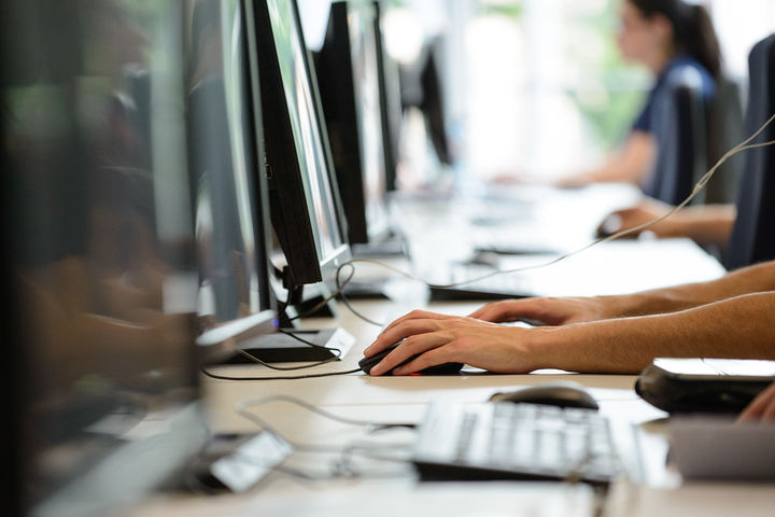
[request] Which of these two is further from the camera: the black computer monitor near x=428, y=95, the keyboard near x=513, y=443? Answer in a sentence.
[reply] It's the black computer monitor.
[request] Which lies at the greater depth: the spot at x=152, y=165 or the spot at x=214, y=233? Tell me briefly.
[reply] The spot at x=214, y=233.
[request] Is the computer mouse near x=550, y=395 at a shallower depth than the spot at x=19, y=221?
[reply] No.
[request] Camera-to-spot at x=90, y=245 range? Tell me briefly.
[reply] Approximately 40.9in.
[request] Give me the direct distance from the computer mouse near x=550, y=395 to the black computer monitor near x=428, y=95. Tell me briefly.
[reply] roughly 103.4in
